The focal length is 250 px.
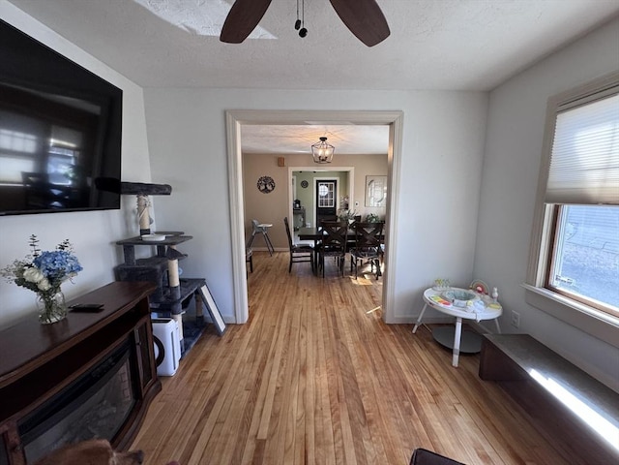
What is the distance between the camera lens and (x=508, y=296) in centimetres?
219

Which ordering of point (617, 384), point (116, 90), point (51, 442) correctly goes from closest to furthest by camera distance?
point (51, 442), point (617, 384), point (116, 90)

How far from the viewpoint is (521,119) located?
6.63ft

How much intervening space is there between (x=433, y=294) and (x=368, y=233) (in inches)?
69.7

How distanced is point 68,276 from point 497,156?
322 centimetres

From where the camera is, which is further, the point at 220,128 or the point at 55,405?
the point at 220,128

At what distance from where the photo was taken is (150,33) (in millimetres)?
1535

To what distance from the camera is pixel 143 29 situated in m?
1.50

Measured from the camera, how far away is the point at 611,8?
4.31ft

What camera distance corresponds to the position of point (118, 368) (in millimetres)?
1379

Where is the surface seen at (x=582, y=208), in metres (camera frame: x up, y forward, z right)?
(0.16, 1.65, 1.82)

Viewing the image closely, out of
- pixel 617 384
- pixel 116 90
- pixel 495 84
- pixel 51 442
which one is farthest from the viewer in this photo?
pixel 495 84

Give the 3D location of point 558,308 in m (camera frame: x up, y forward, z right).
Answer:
(-0.52, 1.69, 1.70)

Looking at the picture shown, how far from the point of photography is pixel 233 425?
1.51 m

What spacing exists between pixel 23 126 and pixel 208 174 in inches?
51.5

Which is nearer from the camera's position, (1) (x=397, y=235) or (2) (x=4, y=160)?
(2) (x=4, y=160)

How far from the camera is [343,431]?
147 centimetres

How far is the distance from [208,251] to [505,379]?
275 centimetres

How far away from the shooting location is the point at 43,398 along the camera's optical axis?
3.08ft

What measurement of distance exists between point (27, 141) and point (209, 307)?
1.70m

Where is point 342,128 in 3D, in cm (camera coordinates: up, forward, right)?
(154, 366, 49)

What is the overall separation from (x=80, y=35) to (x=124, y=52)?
9.2 inches

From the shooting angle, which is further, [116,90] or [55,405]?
[116,90]
